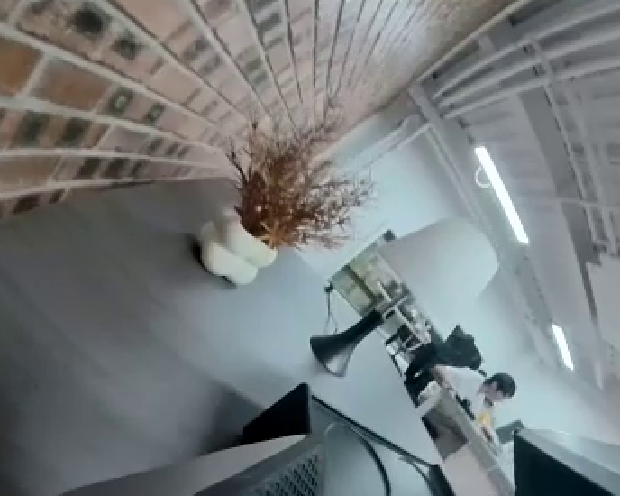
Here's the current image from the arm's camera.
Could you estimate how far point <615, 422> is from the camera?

about 1.68 m

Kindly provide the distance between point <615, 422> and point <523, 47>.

about 4.79 m

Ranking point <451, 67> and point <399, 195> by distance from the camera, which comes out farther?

point <399, 195>

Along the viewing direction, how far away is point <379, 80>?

about 1.50 m

